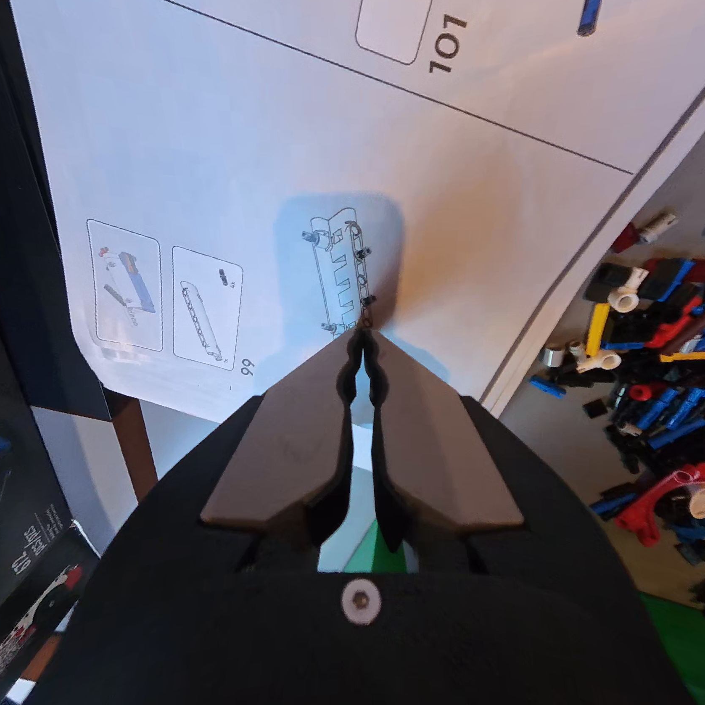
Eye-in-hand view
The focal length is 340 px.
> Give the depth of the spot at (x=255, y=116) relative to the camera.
4.4 inches
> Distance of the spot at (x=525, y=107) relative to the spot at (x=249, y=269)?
4.3 inches
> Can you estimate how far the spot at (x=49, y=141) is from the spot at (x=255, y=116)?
3.1 inches
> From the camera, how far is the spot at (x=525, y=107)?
4.0 inches
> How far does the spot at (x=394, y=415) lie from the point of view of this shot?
3.5 inches
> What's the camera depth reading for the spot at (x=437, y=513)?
2.5 inches
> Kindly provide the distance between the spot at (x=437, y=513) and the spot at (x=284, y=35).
5.2 inches
